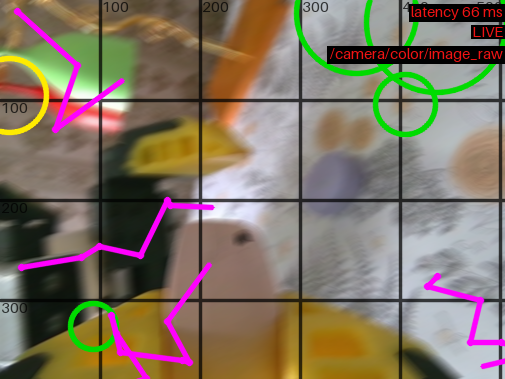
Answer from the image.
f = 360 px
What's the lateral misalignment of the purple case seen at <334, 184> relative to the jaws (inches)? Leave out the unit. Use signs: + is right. +3.6
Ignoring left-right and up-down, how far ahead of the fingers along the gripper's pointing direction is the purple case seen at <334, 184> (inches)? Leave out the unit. 7.1
